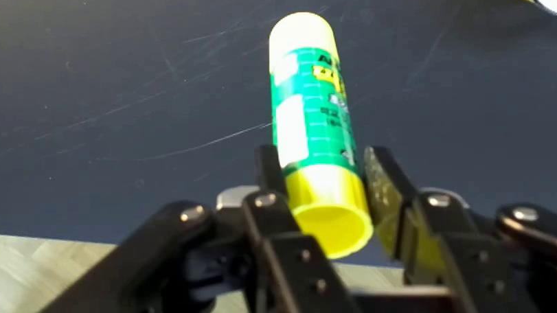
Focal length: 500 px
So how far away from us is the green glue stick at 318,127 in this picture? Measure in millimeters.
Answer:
172 millimeters
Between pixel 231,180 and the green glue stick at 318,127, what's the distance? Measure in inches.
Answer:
14 inches
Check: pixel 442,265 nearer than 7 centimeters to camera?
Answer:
nope
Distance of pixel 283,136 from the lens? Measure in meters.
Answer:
0.18 meters
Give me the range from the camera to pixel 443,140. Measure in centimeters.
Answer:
49 centimeters
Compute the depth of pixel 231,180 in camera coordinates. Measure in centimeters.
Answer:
51 centimeters
